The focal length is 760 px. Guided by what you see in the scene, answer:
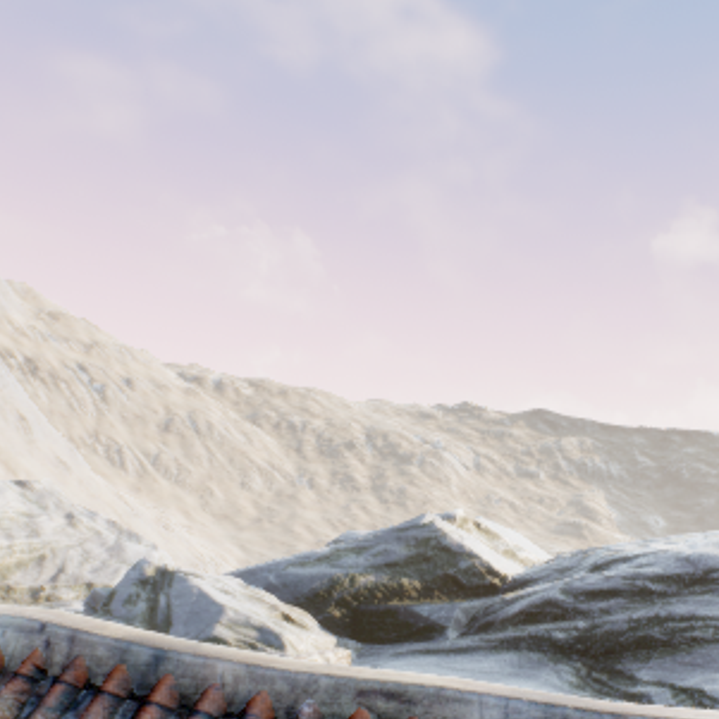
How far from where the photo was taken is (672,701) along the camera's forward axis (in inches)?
516

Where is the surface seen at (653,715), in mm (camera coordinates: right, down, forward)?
(930, 1134, 2152)

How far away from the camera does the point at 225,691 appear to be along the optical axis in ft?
8.75

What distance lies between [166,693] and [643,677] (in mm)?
14517

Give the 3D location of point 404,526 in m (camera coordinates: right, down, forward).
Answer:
(1.50, 5.48, 23.85)

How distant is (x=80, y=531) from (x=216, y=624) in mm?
15316

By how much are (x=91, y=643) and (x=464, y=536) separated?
22086 millimetres

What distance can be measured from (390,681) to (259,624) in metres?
17.0

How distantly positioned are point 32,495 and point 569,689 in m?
25.6

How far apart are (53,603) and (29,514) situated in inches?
233

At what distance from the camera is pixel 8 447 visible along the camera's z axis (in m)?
80.3

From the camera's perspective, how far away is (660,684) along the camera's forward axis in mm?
13776

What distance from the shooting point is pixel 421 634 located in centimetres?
2052

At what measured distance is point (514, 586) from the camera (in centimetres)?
2275

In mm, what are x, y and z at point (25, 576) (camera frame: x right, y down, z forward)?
(-11238, 7781, 27385)

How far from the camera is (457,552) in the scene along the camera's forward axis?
23.3 meters

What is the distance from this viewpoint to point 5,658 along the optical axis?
301cm

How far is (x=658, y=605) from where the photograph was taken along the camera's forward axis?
1681 cm
